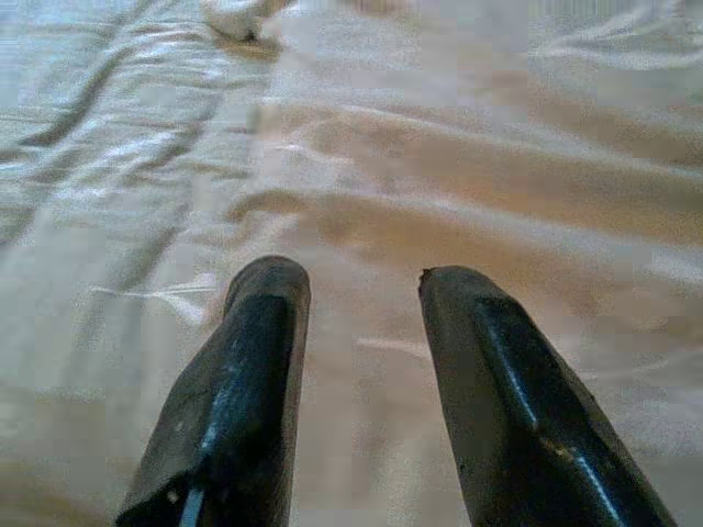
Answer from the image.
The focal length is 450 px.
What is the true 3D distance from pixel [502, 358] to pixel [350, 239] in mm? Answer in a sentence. A string stretched from pixel [502, 358] to pixel [350, 239] would measure 153 mm.
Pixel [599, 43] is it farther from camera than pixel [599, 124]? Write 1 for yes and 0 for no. 1
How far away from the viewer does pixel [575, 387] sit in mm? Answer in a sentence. The camera's distance to pixel [575, 387] comes out to 61 mm.
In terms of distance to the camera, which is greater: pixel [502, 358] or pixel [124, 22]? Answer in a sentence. Of pixel [502, 358] and pixel [124, 22], the one farther from the camera is pixel [124, 22].
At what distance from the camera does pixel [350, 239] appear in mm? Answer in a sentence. From the look of it, pixel [350, 239] is 213 mm from the camera.
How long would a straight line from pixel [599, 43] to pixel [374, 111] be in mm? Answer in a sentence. Pixel [374, 111] lies at a distance from pixel [599, 43] of about 152 mm.
